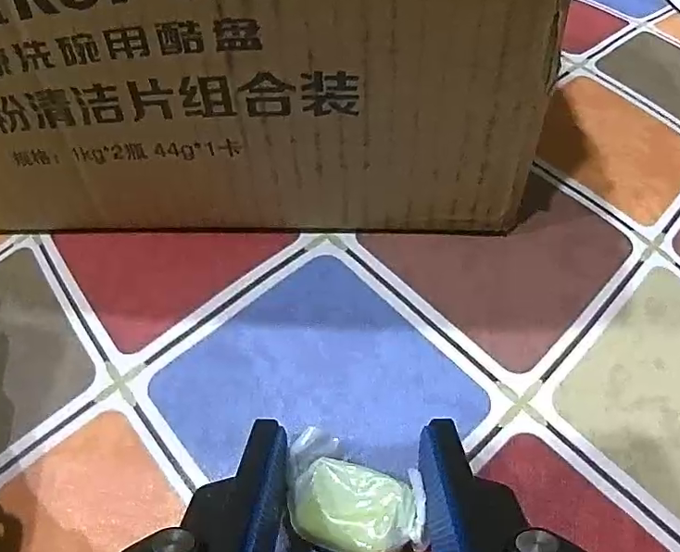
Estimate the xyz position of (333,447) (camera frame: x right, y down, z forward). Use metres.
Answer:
(-0.002, 0.041, 0.131)

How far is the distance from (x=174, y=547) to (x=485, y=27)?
0.374 ft

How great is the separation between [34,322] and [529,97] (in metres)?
0.153

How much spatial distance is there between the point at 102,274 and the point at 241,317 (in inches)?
1.96

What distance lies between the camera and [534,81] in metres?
0.122

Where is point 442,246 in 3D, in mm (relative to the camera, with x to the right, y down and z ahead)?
(31, -9, 169)

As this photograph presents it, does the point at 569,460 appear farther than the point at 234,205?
No

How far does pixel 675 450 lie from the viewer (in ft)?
0.408

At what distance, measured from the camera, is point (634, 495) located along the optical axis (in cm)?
11.9

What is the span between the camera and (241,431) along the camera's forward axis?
0.135 m

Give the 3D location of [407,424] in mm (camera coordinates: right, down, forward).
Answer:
(16, 36, 135)

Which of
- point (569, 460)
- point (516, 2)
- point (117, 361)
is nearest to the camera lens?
point (516, 2)

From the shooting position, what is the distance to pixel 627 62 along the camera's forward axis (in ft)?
0.777

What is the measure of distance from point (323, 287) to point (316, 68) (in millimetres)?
63

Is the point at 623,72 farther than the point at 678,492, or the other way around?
the point at 623,72

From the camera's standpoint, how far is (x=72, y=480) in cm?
12.7

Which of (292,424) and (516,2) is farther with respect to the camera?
(292,424)

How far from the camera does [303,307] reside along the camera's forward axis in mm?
158

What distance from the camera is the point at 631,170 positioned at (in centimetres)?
18.8

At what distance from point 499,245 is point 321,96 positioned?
2.89 inches

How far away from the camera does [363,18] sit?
0.112 meters

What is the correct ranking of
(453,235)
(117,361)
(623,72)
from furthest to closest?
(623,72), (453,235), (117,361)

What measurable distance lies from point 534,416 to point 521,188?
0.063 metres
